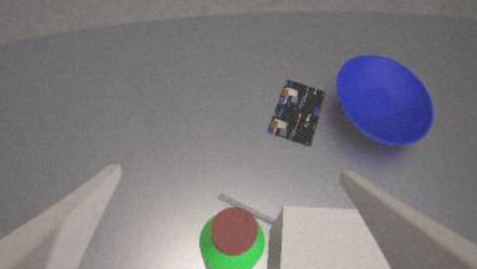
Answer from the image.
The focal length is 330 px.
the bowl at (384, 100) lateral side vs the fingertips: right
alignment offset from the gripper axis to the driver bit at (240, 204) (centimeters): right: 2.1, then down: 10.8
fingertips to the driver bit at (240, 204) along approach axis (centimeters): 17.5
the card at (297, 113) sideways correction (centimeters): right: 9.4
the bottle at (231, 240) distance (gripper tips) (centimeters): 8.4
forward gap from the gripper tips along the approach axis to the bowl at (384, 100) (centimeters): 26.8
